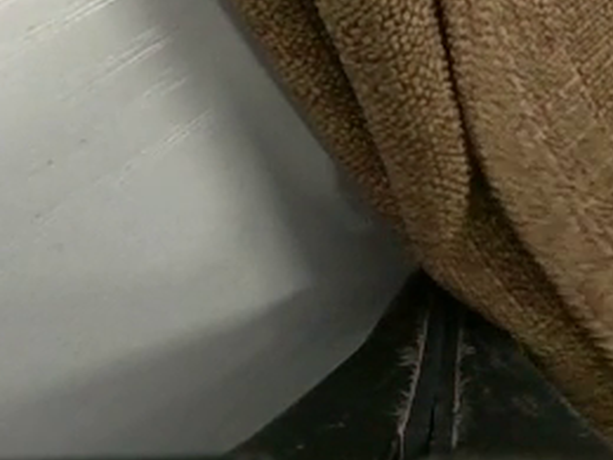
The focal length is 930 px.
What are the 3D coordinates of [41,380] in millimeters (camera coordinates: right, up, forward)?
(-28, -16, 106)

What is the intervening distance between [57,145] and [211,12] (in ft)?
0.07

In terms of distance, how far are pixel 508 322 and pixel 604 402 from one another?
1.02 inches

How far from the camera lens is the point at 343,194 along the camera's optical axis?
127 mm

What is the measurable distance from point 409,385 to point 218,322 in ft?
0.11

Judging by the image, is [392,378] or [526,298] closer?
[392,378]

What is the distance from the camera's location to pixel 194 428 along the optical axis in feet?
0.41

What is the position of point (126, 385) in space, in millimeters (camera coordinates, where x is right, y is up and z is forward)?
(-20, -18, 115)

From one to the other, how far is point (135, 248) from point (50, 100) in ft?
0.07

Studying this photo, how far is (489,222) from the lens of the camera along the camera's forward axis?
114 mm

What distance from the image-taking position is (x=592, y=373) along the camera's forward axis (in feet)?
0.42

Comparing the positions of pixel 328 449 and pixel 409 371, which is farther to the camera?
pixel 409 371

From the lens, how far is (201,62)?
10.2 centimetres

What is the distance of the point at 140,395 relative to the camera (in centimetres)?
11.7

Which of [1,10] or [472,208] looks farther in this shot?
[472,208]

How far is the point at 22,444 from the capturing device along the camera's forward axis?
109 mm

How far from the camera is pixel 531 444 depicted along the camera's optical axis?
0.257ft

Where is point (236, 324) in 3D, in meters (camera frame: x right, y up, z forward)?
(-0.008, -0.012, 0.123)

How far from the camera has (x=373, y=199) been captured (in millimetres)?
122

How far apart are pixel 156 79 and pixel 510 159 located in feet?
0.13

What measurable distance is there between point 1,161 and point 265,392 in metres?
0.06
